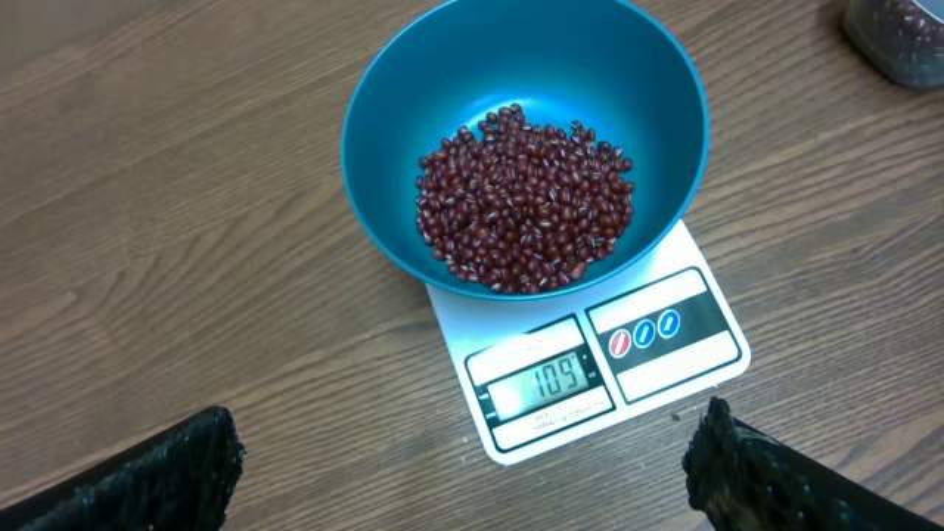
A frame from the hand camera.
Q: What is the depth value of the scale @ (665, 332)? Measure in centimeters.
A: 26.2 centimeters.
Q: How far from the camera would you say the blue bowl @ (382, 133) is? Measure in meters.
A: 0.259 meters.
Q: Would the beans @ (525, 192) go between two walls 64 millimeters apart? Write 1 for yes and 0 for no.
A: 0
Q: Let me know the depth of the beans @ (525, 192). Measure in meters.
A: 0.257 meters.
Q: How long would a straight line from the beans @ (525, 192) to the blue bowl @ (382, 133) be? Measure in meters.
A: 0.084 meters.
